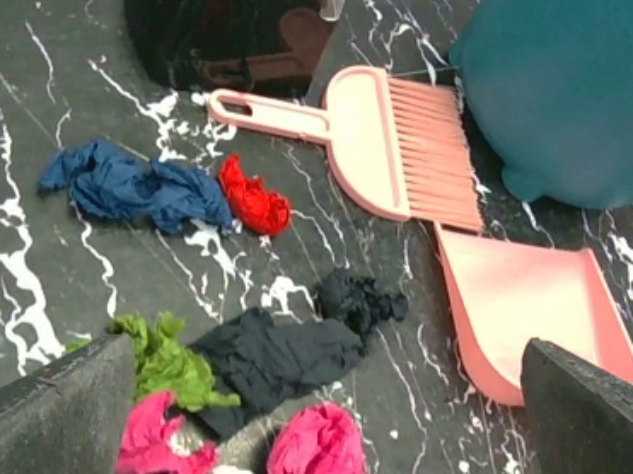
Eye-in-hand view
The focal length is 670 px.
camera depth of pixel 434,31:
21.8 in
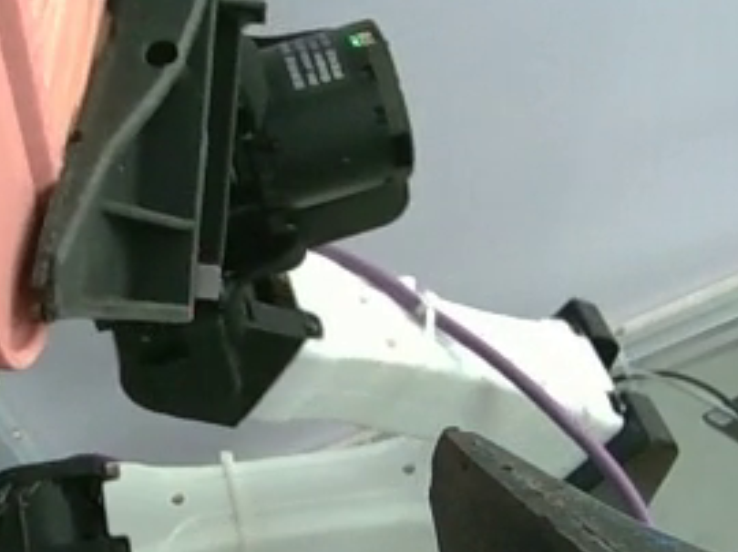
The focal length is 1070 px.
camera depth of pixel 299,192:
14.4 in
